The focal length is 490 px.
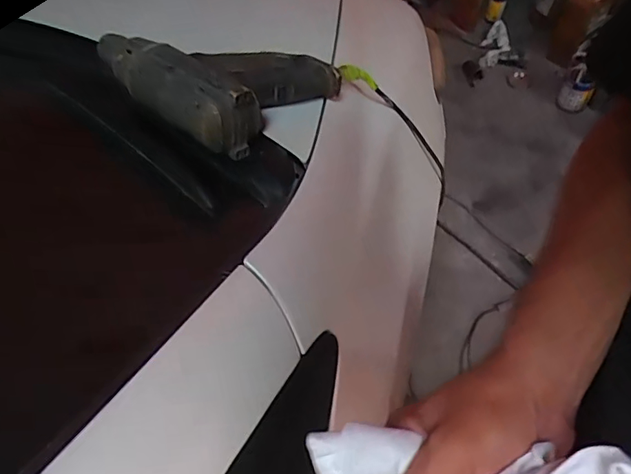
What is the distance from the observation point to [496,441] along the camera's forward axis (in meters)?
0.27

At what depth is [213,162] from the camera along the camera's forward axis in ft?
1.66

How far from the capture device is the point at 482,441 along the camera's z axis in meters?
0.27

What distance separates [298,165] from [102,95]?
252 millimetres

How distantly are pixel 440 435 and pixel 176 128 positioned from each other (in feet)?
1.30

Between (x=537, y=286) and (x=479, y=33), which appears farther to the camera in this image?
(x=479, y=33)

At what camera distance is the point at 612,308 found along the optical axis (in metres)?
0.31

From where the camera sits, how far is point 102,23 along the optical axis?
0.64 metres

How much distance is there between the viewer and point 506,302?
4.871ft

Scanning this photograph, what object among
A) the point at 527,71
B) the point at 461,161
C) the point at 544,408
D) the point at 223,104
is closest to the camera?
the point at 544,408

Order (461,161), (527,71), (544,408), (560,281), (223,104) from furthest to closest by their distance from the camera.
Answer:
(527,71)
(461,161)
(223,104)
(560,281)
(544,408)

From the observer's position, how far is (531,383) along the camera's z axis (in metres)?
0.28

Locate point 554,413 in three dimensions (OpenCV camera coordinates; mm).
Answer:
(137, 101, 282)

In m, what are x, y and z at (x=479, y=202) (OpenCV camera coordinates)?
(0.552, -0.117, 1.658)

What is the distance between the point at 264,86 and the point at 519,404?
0.43 m

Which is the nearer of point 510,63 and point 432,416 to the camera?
point 432,416

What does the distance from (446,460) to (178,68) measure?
0.44 metres

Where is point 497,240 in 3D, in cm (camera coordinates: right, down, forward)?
(60.2, 1.3, 163.1)

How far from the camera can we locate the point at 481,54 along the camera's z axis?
6.790 feet

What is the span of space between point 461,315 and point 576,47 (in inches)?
44.09

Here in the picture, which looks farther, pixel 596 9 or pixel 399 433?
pixel 596 9

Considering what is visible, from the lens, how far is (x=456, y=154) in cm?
160.6

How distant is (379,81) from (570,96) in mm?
936
